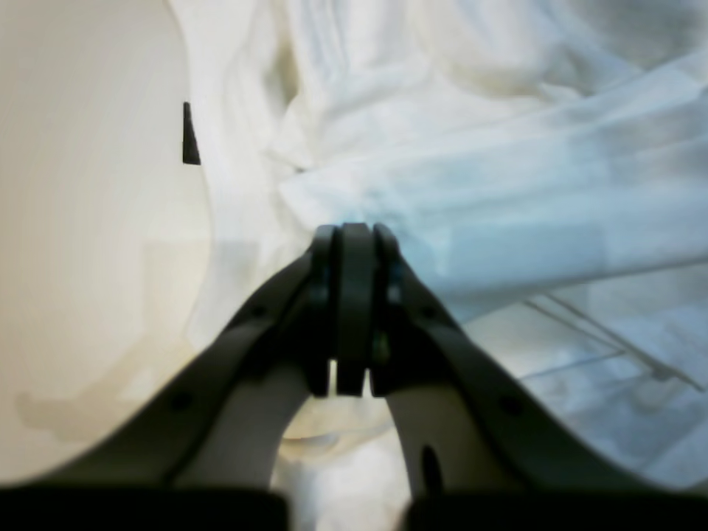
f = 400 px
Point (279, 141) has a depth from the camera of 0.14 meters.
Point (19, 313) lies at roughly 0.16 meters from the camera.
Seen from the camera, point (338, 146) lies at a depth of 0.14 meters.
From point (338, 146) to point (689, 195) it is 0.13 meters.
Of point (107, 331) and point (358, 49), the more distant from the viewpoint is point (107, 331).
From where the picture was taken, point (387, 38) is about 0.13 meters away.
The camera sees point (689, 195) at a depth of 0.14 meters.
